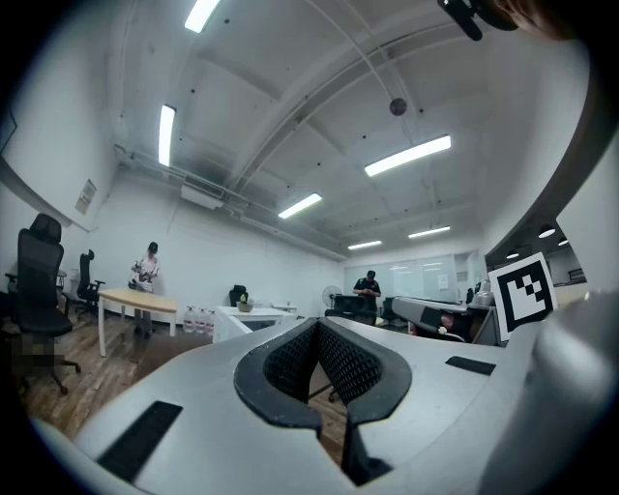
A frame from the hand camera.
> What's the depth to the surface at (x=201, y=243)? (Unit: m) Answer in JSON.
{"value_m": 3.21}
> Estimate the distance between the camera and the surface at (x=301, y=271). (Unit: m) Answer in JSON.
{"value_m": 5.32}
> Tell me the distance from the viewpoint to the surface at (x=287, y=157). (Unit: m) Answer in JSON.
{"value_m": 2.78}
> What's the camera depth reading for the surface at (x=289, y=131)? (Unit: m) Answer in JSON.
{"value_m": 2.13}
> Which is further into the scene, the surface at (x=300, y=141) or the surface at (x=421, y=266)? Answer in JSON.
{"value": "surface at (x=421, y=266)"}
> What's the z-distance of the surface at (x=293, y=269) from the camera? (Unit: m) Answer in JSON.
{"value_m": 5.11}
> need distance the surface at (x=201, y=243) to the surface at (x=293, y=269)
(Unit: m) Answer in JSON.
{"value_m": 3.00}
